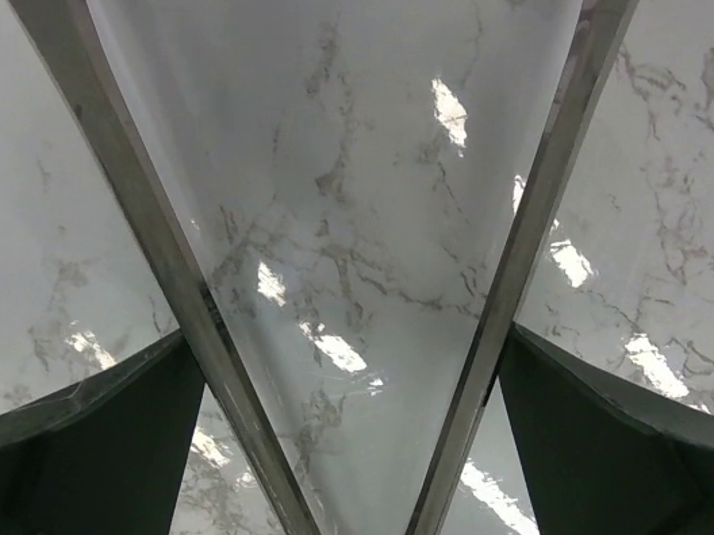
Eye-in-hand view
Query: Can you tell how far the point at (30, 392) is from the camera, in centimeters?
Result: Depth: 16.3 cm.
Query: Which is nearer to the camera, would you say: the point at (98, 358) or the point at (582, 134)?
Result: The point at (582, 134) is nearer.
Query: Camera-to-point at (400, 47) range, in centimeters?
Result: Approximately 12.5 cm.
Query: How far away does the point at (444, 95) sit from the point where this was shot, in centimeters?
Result: The point at (444, 95) sits about 12.8 cm away.
Query: Which of the point at (20, 208) and the point at (392, 481) is the camera farther from?
Result: Farther: the point at (392, 481)
Query: How far would I have to move to get from the point at (582, 134) to the point at (30, 392) in a straight line, in centimeters?
Result: I get 17.7 cm.
